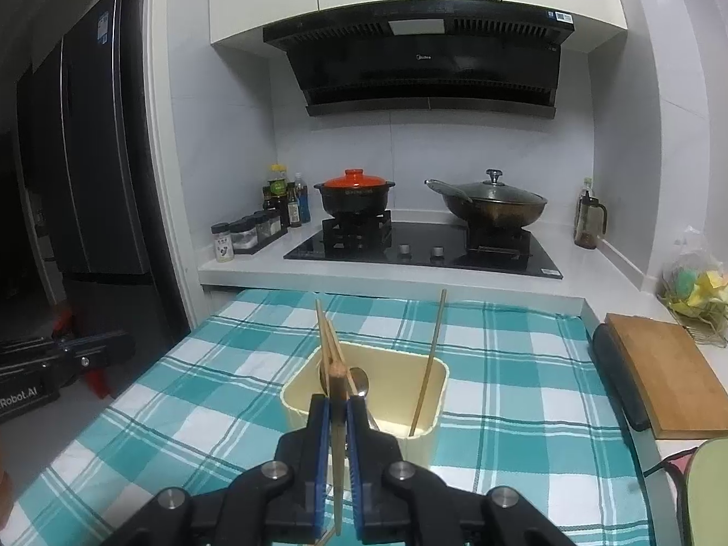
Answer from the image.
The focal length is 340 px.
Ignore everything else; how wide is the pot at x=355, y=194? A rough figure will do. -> 0.20 meters
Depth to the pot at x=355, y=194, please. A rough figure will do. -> 0.91 meters
